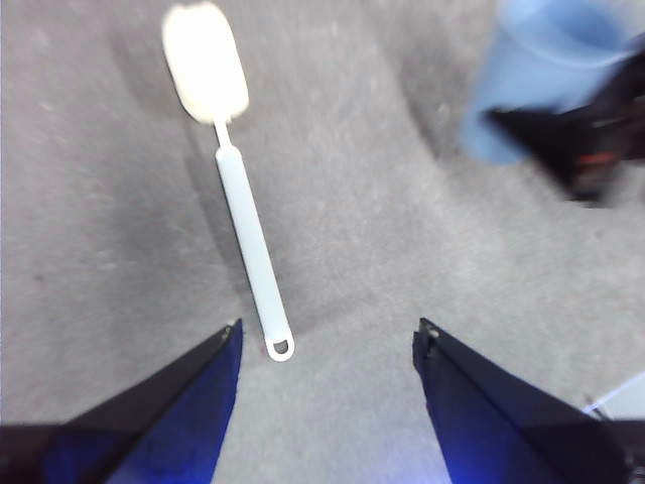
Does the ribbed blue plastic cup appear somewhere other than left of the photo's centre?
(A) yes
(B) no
A
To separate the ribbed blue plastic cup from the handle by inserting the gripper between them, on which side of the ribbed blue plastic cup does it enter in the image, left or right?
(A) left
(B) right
A
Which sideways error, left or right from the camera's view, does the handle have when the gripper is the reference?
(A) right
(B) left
B
